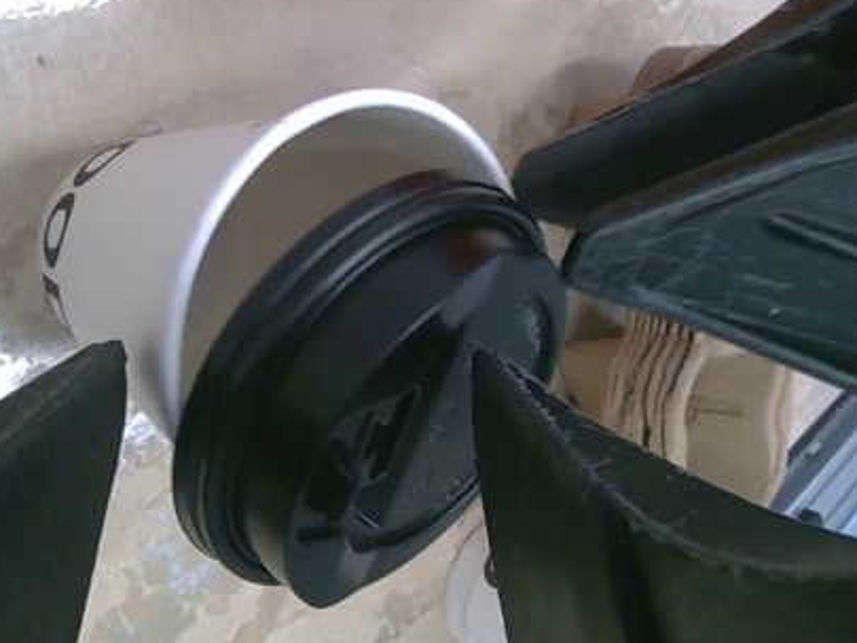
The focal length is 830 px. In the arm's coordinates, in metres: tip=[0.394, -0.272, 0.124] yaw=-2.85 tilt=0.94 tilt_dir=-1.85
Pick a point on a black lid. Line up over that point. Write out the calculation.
Black lid: at (324, 434)
Going straight down, the gripper lands at: (295, 364)
Offset right in the image ≈ -0.008 m, ignoring height (the point only appears right of the landing spot because of the viewpoint)
Offset up in the image ≈ -0.006 m
Image right, in the arm's axes = (cos(yaw), sin(yaw)) = (cos(-2.85), sin(-2.85)) = (-0.958, -0.287)
Image up, in the arm's axes = (-sin(yaw), cos(yaw)) = (0.287, -0.958)
Move = offset right × image right + offset up × image up = -0.008 × (-0.958, -0.287) + (-0.006) × (0.287, -0.958) = (0.006, 0.008) m
Goal = tip + move = (0.394, -0.272) + (0.006, 0.008) = (0.400, -0.264) m
Distance to move = √(0.006² + 0.008²) = 0.010 m
Already lined up (within 0.02 m)? 0.010 < 0.02, so yes
